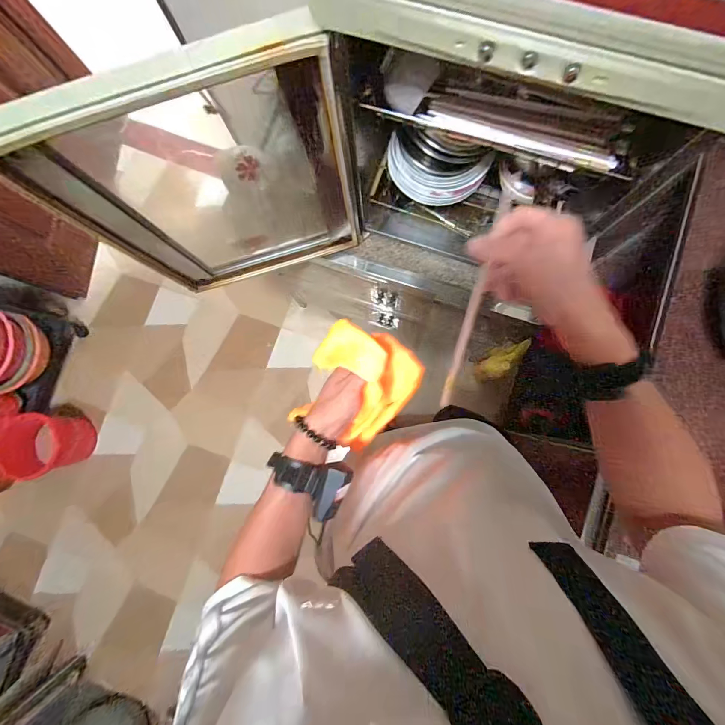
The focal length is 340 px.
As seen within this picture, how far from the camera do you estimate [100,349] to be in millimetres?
1475

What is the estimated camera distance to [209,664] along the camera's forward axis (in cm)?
28.7

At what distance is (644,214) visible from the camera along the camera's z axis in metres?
0.76

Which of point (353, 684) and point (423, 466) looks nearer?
point (353, 684)

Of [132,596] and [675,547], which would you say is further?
[132,596]

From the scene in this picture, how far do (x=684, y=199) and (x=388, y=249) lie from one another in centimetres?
60.9

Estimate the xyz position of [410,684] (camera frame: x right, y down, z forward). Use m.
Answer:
(0.026, 0.178, 0.186)

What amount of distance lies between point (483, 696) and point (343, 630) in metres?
0.09

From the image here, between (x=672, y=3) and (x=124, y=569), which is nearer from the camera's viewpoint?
(x=672, y=3)

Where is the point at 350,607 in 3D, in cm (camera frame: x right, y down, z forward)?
(-0.8, 17.5, 24.0)

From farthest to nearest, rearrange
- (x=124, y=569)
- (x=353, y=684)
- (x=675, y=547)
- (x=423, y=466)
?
(x=124, y=569) → (x=423, y=466) → (x=675, y=547) → (x=353, y=684)

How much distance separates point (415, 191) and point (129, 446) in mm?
1720

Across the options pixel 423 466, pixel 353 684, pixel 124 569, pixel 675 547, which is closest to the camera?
pixel 353 684

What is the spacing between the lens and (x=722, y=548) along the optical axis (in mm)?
273

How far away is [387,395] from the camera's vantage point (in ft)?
1.52

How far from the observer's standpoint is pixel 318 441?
41.5 cm

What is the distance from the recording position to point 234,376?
1.56 meters

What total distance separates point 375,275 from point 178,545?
150.0cm

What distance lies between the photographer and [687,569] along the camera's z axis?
0.846 ft

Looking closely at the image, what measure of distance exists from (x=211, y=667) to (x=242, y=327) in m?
1.37

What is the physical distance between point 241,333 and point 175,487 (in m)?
0.76

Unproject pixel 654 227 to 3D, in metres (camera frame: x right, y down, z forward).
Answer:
(0.653, -0.303, 0.753)

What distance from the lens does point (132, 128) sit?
1.60 metres
